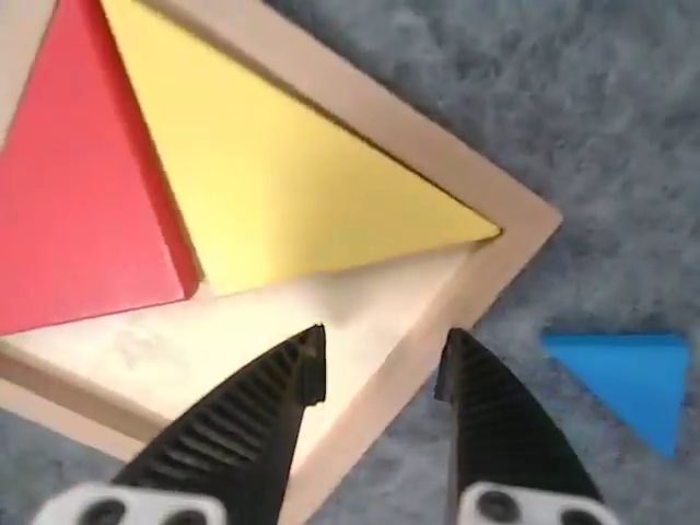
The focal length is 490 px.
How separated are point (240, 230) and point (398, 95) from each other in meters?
0.05

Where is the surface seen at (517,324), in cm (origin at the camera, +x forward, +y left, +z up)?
(13.0, -4.1, -1.6)

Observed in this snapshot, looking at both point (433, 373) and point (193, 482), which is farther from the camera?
point (433, 373)

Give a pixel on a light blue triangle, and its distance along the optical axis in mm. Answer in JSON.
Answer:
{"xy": [630, 377], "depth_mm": 124}

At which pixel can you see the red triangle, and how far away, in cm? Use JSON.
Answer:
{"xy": [78, 209], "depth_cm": 11.0}

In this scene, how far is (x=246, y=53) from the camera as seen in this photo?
0.10m

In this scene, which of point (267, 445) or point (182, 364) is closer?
point (267, 445)

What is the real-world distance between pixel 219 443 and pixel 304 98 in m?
0.07

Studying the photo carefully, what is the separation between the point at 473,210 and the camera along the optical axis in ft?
0.36

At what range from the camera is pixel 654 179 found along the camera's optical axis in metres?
0.11

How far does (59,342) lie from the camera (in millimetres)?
132

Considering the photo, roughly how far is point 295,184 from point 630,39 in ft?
0.25

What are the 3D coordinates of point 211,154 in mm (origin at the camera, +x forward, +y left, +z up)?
(105, 32, 23)

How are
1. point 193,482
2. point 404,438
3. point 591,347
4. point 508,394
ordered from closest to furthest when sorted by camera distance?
1. point 193,482
2. point 508,394
3. point 591,347
4. point 404,438

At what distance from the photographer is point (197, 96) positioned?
100mm

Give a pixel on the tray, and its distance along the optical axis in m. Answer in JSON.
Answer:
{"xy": [515, 235], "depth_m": 0.112}

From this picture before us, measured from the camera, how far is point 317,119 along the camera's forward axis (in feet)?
0.33

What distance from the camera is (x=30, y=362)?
0.13m

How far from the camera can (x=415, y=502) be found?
15.4 cm

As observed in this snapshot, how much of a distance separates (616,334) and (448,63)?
82mm
